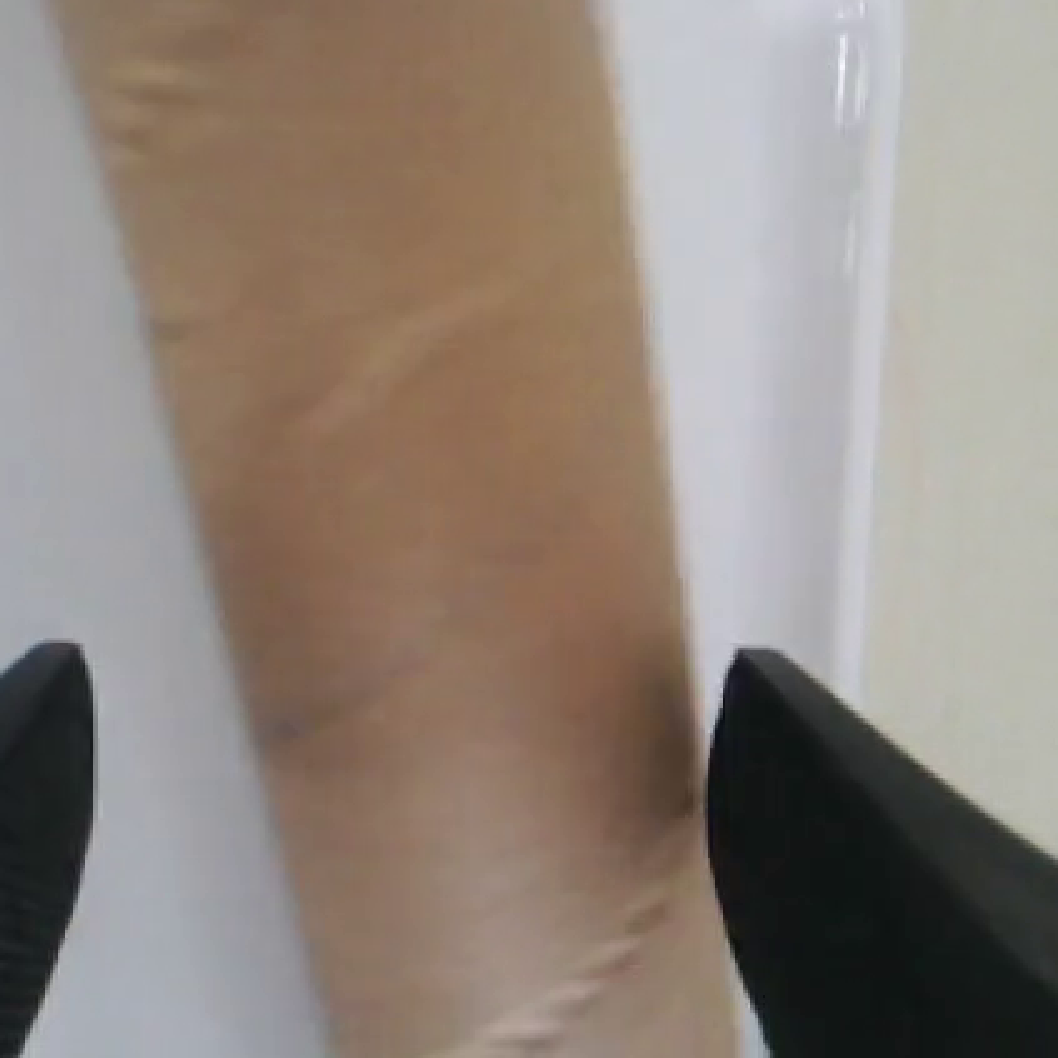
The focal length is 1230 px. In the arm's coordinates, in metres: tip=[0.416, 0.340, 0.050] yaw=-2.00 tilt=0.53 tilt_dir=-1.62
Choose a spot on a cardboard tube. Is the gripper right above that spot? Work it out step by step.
Cardboard tube: at (333, 56)
Spot straight below the gripper: (246, 599)
Error right in the picture ≈ 0.010 m
Error up in the picture ≈ 0.068 m
Picture right, in the arm's axes = (cos(yaw), sin(yaw)) = (cos(-2.00), sin(-2.00)) = (-0.416, -0.909)
Picture up, in the arm's axes = (-sin(yaw), cos(yaw)) = (0.909, -0.416)
Move = error right × picture right + error up × picture up = 0.010 × (-0.416, -0.909) + 0.068 × (0.909, -0.416) = (0.058, -0.037) m
Target = tip + move = (0.416, 0.340) + (0.058, -0.037) = (0.474, 0.303) m
Distance to move = √(0.058² + (-0.037)²) = 0.069 m
Lined up (within 0.02 m)? 0.069 ≥ 0.02, so no
